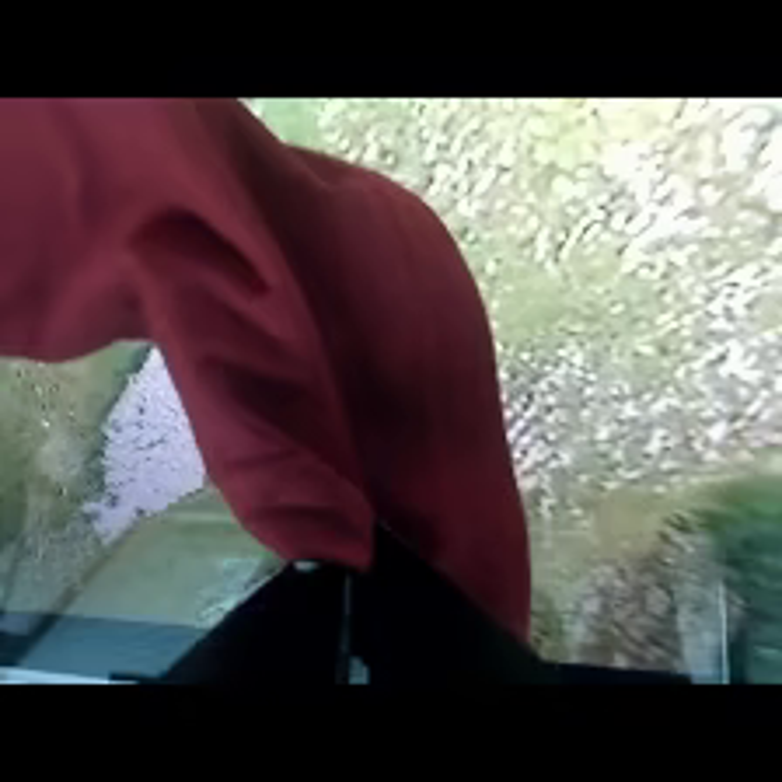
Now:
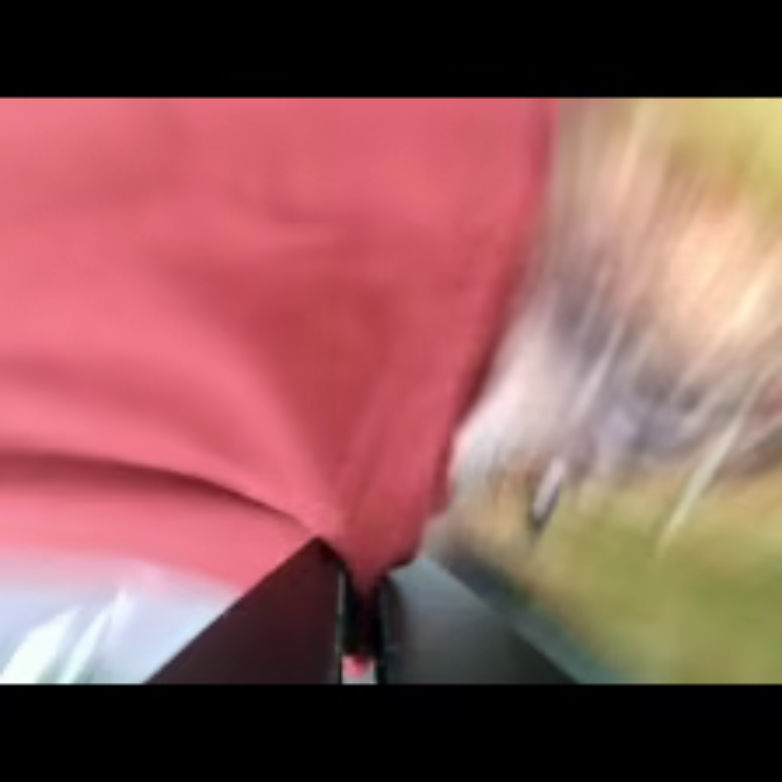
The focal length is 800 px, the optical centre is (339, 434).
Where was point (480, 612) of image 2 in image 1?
on the gripper
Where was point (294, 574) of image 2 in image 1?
on the gripper
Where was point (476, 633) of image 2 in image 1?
on the gripper
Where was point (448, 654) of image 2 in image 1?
on the gripper
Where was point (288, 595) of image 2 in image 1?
on the gripper
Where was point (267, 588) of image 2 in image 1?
on the gripper
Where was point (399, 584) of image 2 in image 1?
on the gripper
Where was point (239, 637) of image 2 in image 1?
on the gripper
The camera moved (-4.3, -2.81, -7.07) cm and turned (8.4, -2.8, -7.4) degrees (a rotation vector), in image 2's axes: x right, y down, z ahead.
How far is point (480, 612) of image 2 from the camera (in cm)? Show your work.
Same point in image 1: it moves with the camera, so can't triangulate
Depth ≈ 11.8 cm
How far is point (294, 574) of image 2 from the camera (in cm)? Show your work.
Same point in image 1: it moves with the camera, so can't triangulate
Depth ≈ 13.4 cm
